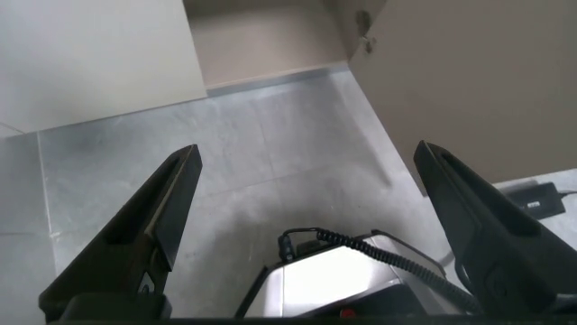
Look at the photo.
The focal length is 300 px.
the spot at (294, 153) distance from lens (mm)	803
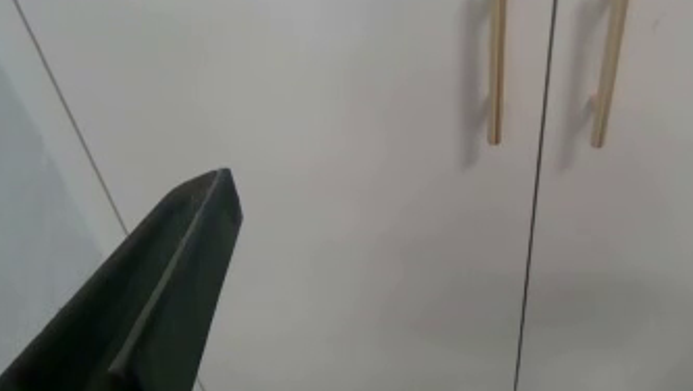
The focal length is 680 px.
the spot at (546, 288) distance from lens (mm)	634
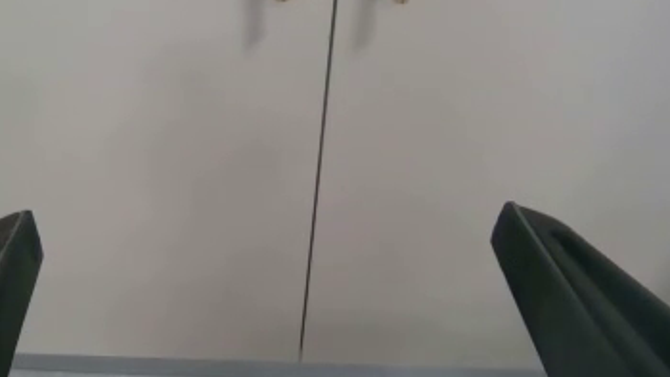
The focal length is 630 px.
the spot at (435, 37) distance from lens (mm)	470
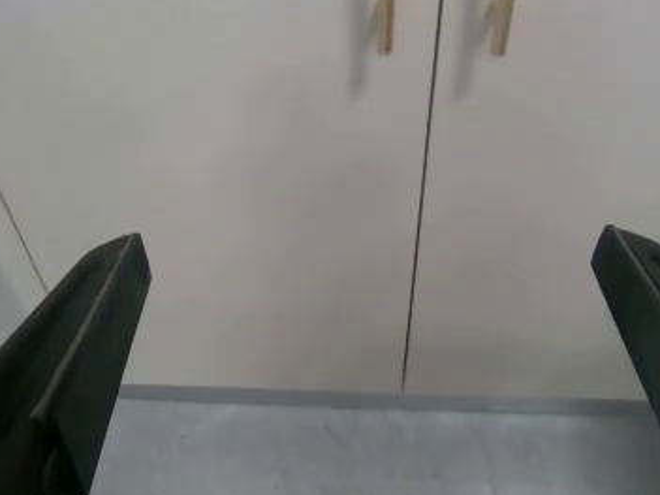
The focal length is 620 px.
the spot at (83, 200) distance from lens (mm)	547
